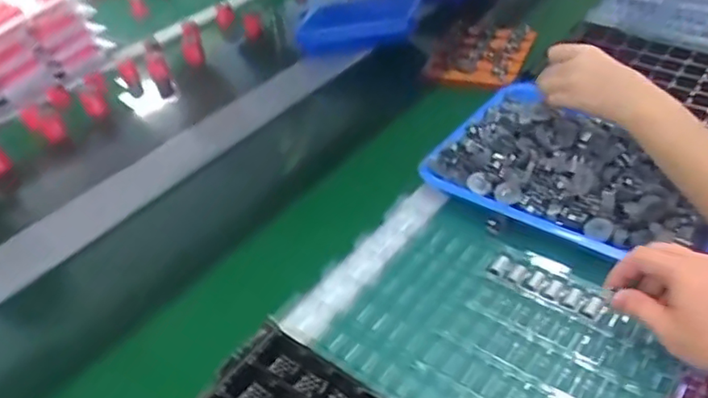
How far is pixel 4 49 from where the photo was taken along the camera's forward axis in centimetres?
102.9

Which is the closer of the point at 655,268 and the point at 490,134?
the point at 655,268

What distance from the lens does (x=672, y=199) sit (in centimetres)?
62.4

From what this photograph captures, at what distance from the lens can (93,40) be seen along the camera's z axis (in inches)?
44.69

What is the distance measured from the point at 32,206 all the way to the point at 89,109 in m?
0.475

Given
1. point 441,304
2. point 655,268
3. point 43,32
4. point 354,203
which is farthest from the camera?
point 354,203

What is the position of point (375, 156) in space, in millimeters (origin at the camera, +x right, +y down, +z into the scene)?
(54, -106, 1497)

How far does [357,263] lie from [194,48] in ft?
2.314

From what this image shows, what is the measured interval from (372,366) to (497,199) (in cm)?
24.6

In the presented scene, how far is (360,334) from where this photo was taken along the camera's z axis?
22.93 inches

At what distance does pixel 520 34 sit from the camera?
1.058 metres

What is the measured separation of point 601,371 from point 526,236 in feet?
0.539

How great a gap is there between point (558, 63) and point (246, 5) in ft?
3.406

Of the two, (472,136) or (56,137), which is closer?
(472,136)

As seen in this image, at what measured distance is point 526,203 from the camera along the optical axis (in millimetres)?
656

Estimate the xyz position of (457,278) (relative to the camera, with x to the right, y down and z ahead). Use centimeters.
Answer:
(10.9, 8.3, 62.3)

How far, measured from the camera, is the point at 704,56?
0.924 metres

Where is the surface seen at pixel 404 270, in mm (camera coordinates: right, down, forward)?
(54, 76, 639)

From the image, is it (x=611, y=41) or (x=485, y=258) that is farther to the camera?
(x=611, y=41)

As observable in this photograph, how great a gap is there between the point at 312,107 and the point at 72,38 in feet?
1.757

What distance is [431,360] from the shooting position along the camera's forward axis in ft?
1.794

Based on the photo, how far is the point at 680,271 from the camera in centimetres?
48.8

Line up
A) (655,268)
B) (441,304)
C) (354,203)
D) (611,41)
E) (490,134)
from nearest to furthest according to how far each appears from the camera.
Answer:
1. (655,268)
2. (441,304)
3. (490,134)
4. (611,41)
5. (354,203)
